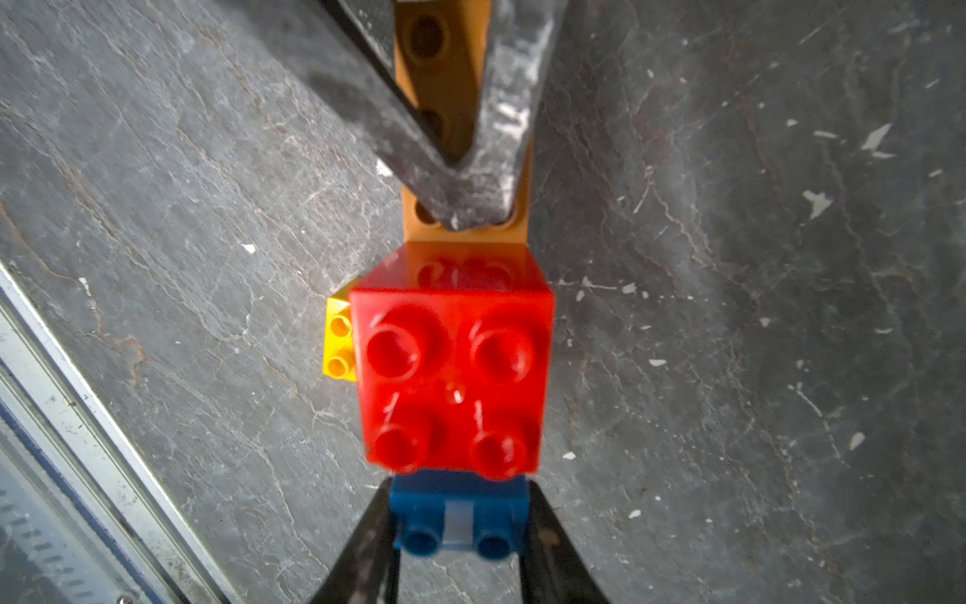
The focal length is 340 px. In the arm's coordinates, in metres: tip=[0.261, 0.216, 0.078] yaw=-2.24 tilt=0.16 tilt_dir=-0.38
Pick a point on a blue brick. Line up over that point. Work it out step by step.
Blue brick: pixel (454, 510)
Where the gripper would land: (467, 496)
Gap right in the picture ~ -0.002 m
Gap up in the picture ~ 0.010 m (as if seen from straight overhead; perspective puts the point's pixel below the landing spot)
Picture right, in the arm's axes = (cos(yaw), sin(yaw)) = (cos(-2.24), sin(-2.24)) = (-0.620, -0.784)
Picture up, in the arm's axes = (-sin(yaw), cos(yaw)) = (0.784, -0.620)
Move = gap right * picture right + gap up * picture up = -0.002 * (-0.620, -0.784) + 0.010 * (0.784, -0.620) = (0.009, -0.005) m
Target = tip + move = (0.261, 0.216) + (0.009, -0.005) = (0.270, 0.211) m
Length of the move = sqrt(0.009**2 + (-0.005)**2) = 0.010 m
Lined up before the move (within 0.02 m)? 0.010 < 0.02, so yes
